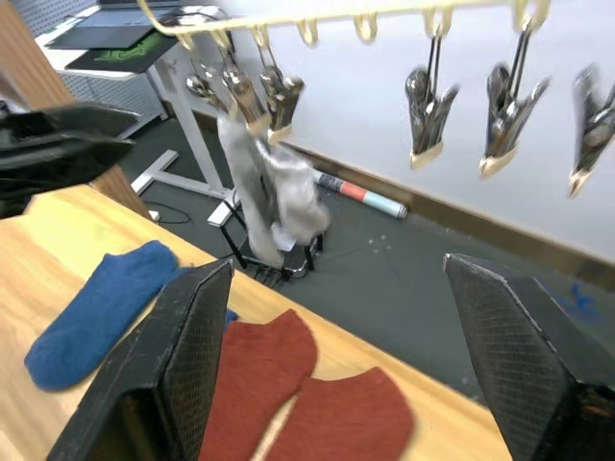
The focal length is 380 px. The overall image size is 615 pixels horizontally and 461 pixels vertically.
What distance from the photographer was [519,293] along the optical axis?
0.241 ft

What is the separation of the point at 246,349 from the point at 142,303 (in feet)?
0.435

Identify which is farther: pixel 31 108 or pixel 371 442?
pixel 31 108

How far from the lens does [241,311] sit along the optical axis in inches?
14.64

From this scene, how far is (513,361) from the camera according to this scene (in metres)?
0.072

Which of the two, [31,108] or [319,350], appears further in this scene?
[31,108]

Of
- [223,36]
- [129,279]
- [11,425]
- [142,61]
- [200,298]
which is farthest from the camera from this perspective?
[142,61]

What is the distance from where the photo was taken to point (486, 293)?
0.084 metres

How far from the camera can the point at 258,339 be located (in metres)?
0.344

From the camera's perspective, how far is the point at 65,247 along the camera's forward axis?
473 mm

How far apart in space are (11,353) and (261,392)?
275mm

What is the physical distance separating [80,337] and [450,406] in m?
0.350

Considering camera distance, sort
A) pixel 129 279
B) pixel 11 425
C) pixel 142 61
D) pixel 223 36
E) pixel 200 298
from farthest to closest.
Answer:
pixel 142 61 → pixel 129 279 → pixel 11 425 → pixel 223 36 → pixel 200 298

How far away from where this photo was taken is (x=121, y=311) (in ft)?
1.271

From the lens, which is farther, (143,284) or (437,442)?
(143,284)

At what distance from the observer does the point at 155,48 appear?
3.239 ft

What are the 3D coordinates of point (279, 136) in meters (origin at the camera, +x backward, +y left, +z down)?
(-0.278, 0.022, -0.066)

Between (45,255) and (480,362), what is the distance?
0.534 meters

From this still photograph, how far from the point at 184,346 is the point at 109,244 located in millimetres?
458

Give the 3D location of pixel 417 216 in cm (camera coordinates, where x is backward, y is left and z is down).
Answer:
(-121.7, -35.5, -3.2)

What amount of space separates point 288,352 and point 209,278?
0.265 metres

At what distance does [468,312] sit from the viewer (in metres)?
0.093

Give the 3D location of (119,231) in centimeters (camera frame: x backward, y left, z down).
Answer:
(-47.7, 24.2, 0.7)
